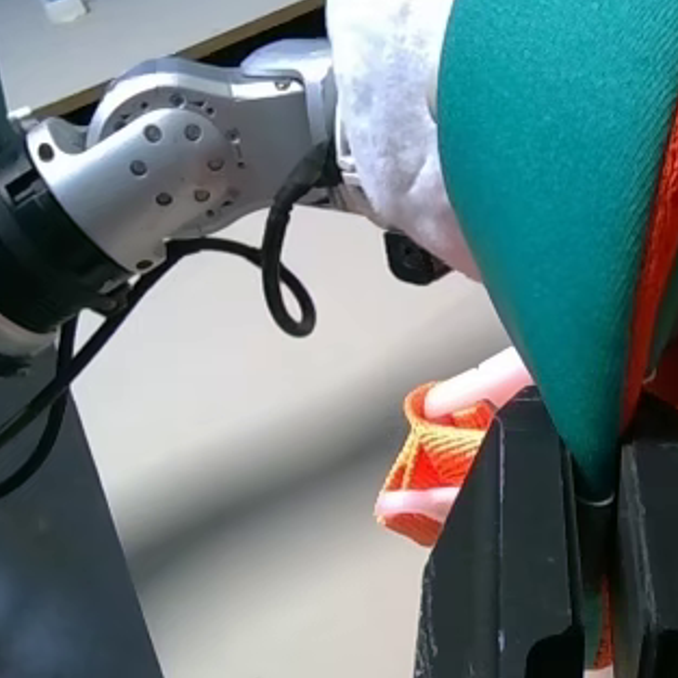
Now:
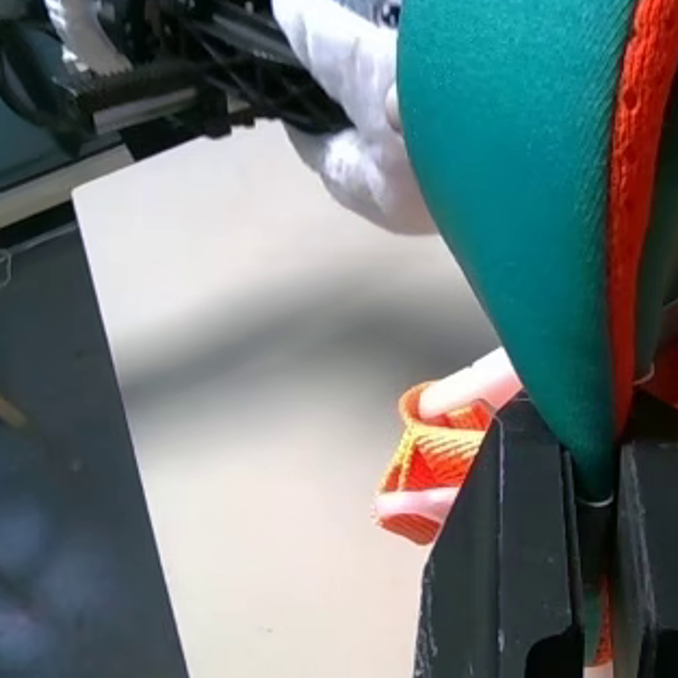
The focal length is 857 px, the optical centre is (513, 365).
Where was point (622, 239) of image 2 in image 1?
moved
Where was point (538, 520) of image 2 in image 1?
on the gripper
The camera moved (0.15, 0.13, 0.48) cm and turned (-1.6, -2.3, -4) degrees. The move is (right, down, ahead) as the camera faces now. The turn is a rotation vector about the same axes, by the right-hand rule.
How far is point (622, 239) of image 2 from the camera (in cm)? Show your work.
In image 1: it moved, so can't triangulate
Depth by eye ≈ 9.0 cm
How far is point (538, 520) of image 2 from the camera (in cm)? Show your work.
In image 1: it moves with the camera, so can't triangulate
Depth by eye ≈ 9.0 cm
